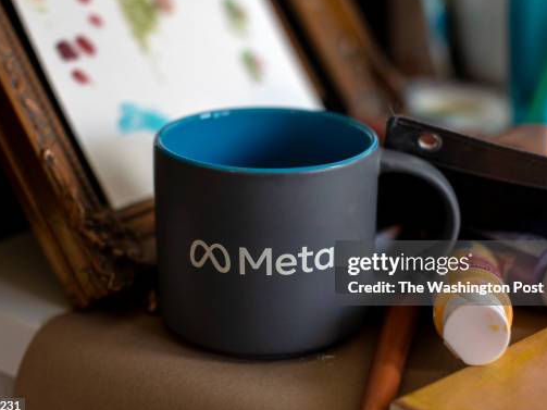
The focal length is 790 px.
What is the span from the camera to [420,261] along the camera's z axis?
43 cm

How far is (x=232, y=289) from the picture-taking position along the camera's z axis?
365 mm

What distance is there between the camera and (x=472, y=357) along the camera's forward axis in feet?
1.14

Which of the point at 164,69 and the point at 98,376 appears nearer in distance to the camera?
the point at 98,376

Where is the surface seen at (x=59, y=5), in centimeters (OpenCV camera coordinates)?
(-13, -12, 49)

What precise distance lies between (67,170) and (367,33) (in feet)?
1.25

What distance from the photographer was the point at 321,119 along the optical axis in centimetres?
43

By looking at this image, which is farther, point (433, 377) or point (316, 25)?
point (316, 25)

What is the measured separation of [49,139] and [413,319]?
218 mm

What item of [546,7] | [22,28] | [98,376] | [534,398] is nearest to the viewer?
[534,398]

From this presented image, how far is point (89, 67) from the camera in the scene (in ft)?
1.59

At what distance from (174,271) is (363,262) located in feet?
0.31

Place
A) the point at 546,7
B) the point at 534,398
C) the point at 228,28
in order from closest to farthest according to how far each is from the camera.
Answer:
the point at 534,398, the point at 228,28, the point at 546,7

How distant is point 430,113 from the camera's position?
2.49 ft

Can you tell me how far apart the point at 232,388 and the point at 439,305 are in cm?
10

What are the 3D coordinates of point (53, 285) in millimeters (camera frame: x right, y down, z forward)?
(-128, 47, 457)

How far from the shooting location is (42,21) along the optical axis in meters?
0.47

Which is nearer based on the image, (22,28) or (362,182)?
(362,182)

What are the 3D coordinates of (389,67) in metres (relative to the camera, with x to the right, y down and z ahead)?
(0.10, -0.12, 0.70)

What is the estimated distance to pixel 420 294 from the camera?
42 centimetres

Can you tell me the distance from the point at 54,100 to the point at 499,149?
253mm

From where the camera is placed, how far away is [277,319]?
37 centimetres

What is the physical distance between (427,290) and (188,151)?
15 centimetres
